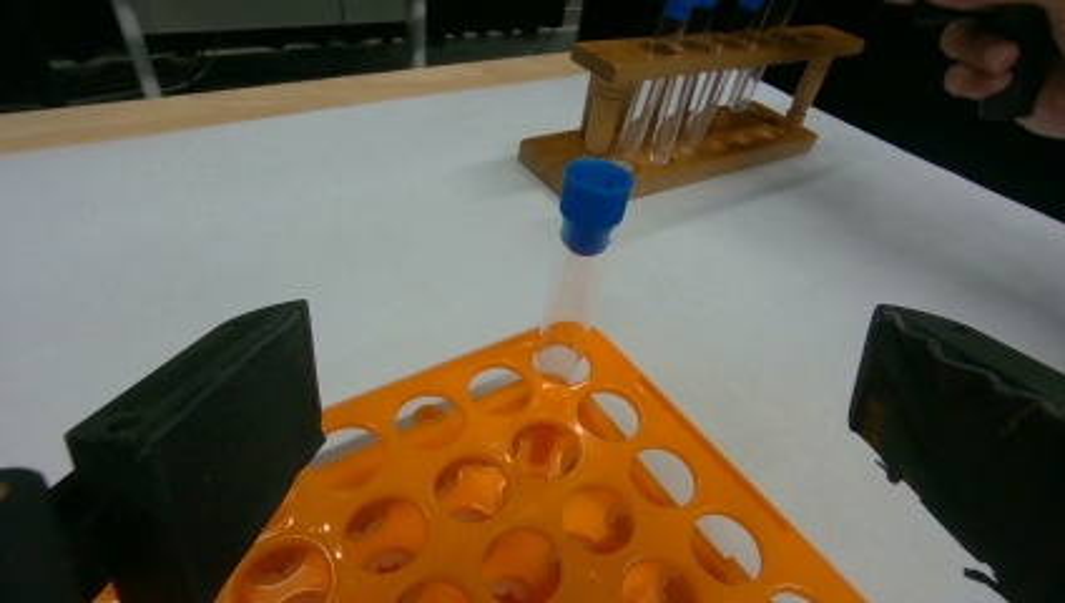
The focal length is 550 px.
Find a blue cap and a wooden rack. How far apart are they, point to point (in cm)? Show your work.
Blue cap: pixel (596, 184), depth ≈ 12.4 cm
Wooden rack: pixel (757, 136), depth ≈ 41.1 cm
Gap in the image plane ≈ 18.4 cm
Depth gap = 41.1 - 12.4 = 28.7 cm
Straight-line distance = √(gap in the image plane² + depth gap²) = √(18.4² + 28.7²) = 34.1 cm
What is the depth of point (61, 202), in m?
0.266
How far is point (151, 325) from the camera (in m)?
0.219
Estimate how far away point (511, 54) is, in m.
2.308
